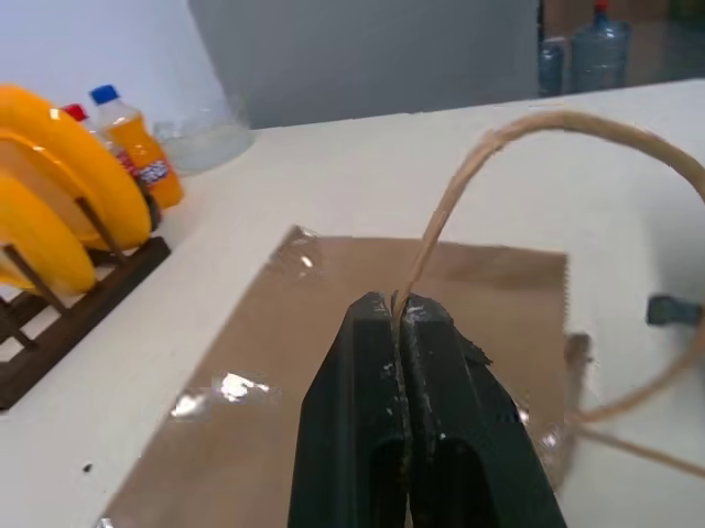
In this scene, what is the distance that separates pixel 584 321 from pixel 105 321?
382 mm

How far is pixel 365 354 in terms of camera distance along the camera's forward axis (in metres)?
0.069

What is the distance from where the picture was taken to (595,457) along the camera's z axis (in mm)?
191

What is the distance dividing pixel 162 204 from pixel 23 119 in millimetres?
220

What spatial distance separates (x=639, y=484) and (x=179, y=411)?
249 mm

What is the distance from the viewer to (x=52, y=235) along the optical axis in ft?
1.073

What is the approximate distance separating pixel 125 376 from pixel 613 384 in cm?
31.8

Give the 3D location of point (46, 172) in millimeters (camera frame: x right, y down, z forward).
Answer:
(-262, -81, 369)

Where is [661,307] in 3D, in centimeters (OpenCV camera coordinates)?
(17.7, 2.3, 24.4)

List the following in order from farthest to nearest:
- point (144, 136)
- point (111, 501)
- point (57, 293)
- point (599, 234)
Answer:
point (144, 136)
point (57, 293)
point (599, 234)
point (111, 501)

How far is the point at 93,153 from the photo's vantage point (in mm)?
354

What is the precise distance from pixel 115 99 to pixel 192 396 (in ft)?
1.317

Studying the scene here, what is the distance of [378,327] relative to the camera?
76 millimetres

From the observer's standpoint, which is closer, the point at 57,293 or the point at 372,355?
the point at 372,355

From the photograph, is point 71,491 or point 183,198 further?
point 183,198

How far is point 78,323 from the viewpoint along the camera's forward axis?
374 millimetres

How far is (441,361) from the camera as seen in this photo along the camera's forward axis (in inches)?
2.68

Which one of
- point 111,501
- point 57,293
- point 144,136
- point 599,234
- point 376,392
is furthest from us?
point 144,136

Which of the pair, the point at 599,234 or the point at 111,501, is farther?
the point at 599,234

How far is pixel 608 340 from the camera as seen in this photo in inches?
9.30

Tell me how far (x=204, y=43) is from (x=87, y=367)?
66.7 centimetres

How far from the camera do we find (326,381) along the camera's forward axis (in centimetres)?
6.8

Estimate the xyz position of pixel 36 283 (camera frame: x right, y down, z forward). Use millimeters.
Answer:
(-263, 14, 358)
